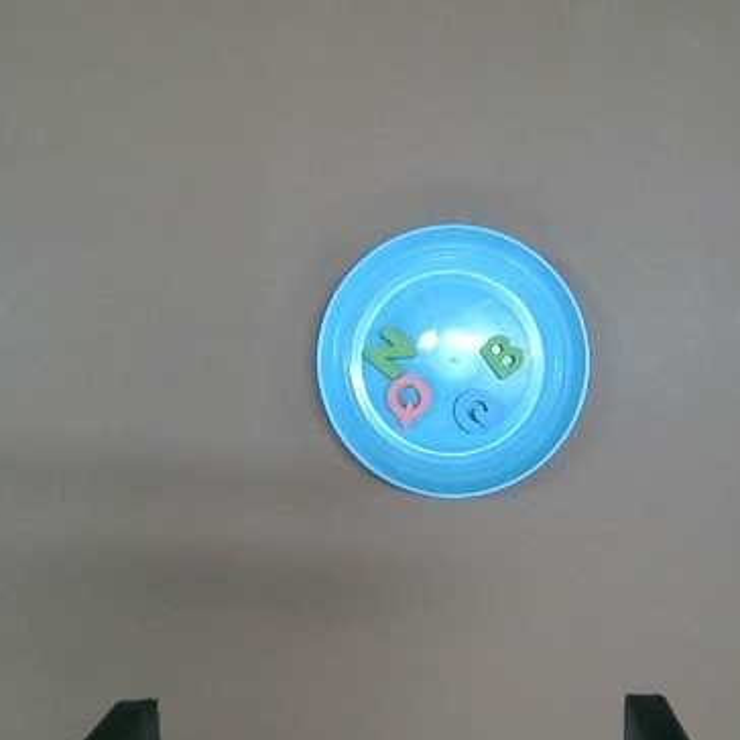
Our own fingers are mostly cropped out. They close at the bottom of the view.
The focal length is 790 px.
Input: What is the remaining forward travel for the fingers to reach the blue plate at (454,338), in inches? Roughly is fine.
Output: Approximately 17in
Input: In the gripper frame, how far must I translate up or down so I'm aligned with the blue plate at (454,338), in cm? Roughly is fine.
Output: 7cm up
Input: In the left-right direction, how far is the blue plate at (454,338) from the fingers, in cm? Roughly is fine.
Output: 2cm to the right
